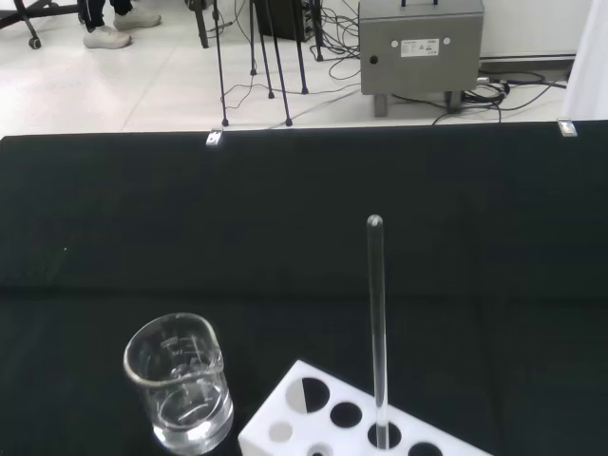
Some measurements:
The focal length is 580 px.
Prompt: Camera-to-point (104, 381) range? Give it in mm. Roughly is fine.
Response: 537 mm

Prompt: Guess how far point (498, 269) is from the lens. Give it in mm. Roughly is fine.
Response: 607 mm

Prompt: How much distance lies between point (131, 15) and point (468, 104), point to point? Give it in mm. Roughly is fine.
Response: 2022 mm

